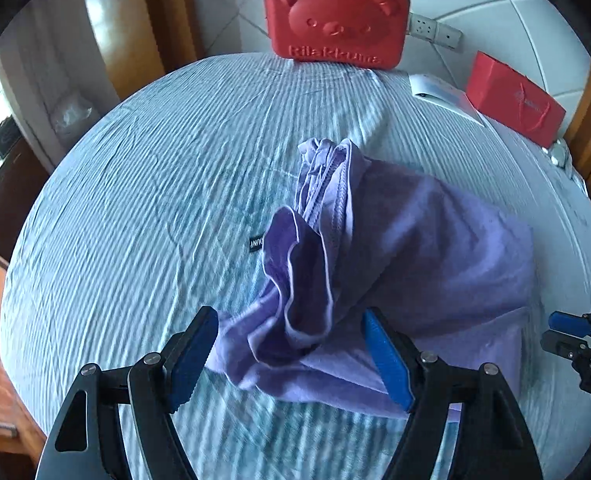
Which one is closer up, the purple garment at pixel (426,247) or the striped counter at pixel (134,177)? The purple garment
